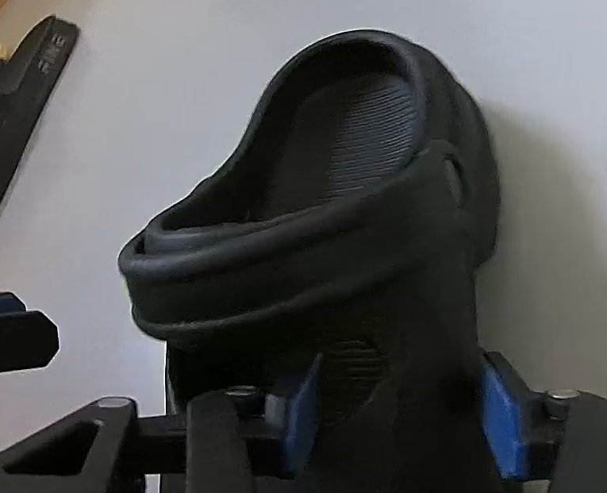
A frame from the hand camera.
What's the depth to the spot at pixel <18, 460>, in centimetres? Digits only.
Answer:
7.7
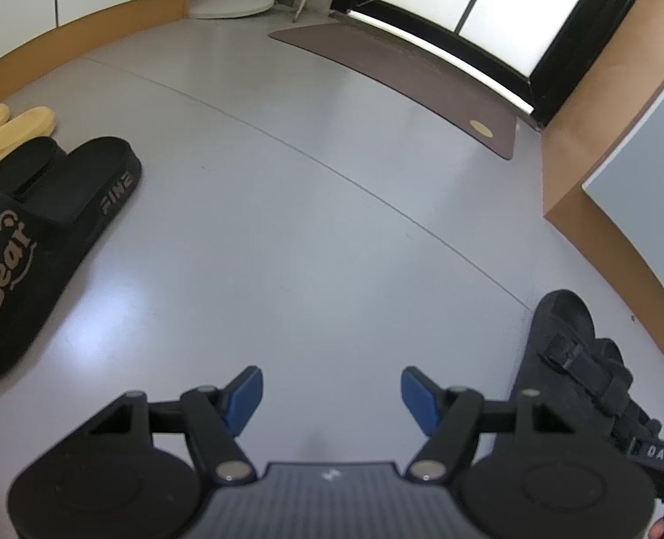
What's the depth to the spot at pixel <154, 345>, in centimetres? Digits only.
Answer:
20.5
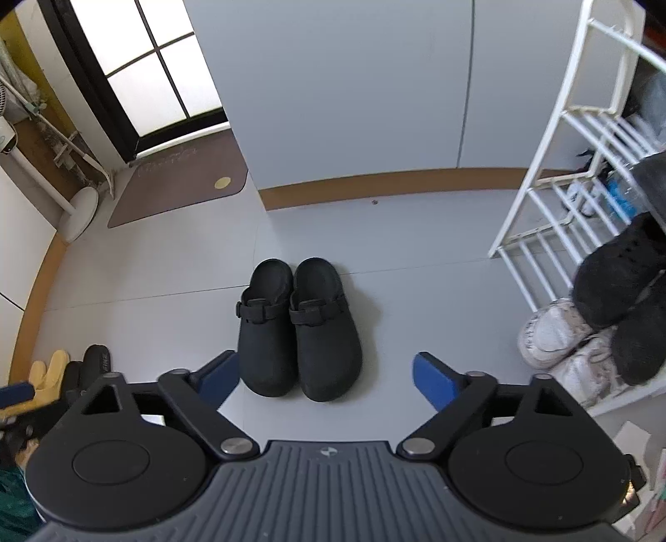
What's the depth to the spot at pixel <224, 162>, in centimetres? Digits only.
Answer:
96.0
